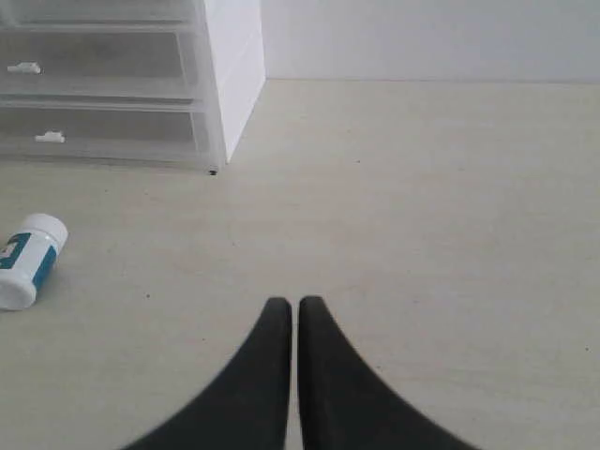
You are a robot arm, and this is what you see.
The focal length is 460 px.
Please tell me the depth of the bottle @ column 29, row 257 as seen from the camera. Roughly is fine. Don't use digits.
Thirty-four centimetres

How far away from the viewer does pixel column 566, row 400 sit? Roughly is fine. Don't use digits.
Twenty-seven centimetres

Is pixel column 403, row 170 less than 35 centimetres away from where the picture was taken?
No

